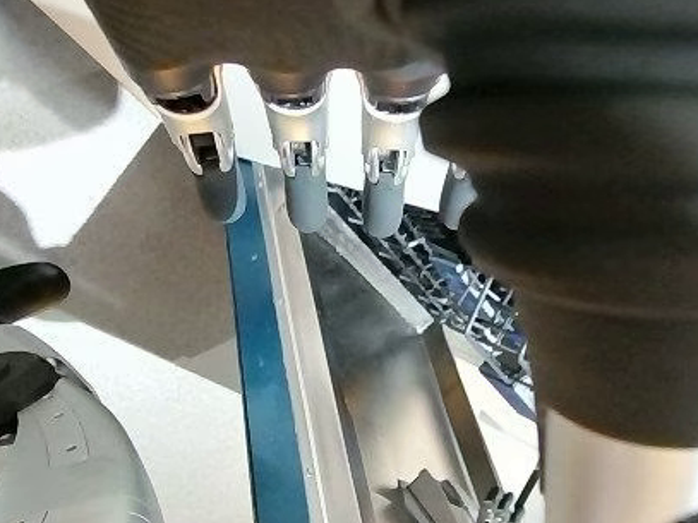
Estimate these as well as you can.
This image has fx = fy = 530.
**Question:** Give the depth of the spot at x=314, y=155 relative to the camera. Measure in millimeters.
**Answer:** about 171 millimeters

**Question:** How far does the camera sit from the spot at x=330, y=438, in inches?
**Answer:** about 13.3 inches

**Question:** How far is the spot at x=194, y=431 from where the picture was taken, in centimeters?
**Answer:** about 90.5 centimeters

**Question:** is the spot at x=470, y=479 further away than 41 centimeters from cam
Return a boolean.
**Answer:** true

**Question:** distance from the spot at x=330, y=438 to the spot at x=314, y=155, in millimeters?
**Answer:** about 223 millimeters

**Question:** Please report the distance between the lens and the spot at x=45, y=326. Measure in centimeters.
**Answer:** about 72.5 centimeters

